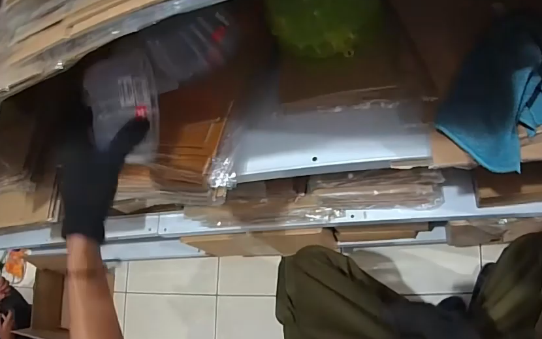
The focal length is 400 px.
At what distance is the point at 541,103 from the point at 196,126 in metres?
0.441

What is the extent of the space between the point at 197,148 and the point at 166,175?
0.226 feet

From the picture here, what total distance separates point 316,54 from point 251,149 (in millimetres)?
159

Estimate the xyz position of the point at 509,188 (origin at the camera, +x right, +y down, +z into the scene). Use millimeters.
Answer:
(386, 16, 573)

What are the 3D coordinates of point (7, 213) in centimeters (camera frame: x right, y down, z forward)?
(-56.7, 6.6, 72.3)

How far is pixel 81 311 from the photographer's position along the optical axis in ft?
1.173

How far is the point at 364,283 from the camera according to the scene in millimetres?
699

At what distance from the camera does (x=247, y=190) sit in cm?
75.4

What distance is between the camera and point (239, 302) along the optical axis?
118.7 centimetres

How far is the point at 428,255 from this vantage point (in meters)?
1.007

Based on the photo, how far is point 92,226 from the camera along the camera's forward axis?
1.262ft

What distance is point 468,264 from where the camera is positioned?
0.958 meters

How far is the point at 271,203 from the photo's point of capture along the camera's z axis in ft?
2.510

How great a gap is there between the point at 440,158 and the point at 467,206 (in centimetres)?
29.5

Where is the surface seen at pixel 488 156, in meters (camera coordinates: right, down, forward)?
(0.227, -0.022, 0.379)

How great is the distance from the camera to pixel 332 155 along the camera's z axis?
516mm
